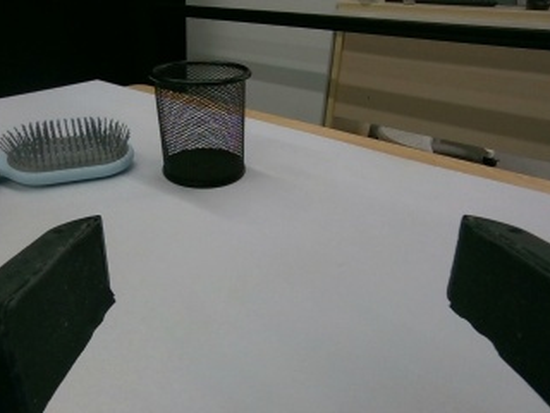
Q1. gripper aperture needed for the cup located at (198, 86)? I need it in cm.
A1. 7.3 cm

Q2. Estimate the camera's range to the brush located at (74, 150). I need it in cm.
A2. 35.5 cm

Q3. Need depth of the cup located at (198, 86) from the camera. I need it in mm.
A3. 297 mm

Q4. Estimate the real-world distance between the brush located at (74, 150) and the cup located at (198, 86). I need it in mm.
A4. 145 mm

